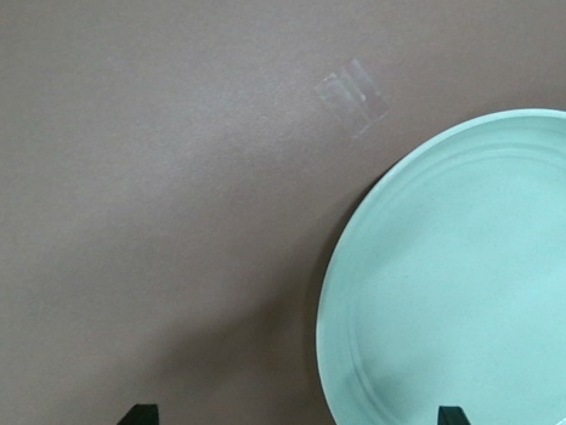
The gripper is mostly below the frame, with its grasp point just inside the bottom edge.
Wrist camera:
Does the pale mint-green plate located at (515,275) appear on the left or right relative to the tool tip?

right

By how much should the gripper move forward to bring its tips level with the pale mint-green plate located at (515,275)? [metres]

0.079

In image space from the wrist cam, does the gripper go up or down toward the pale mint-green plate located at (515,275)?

up

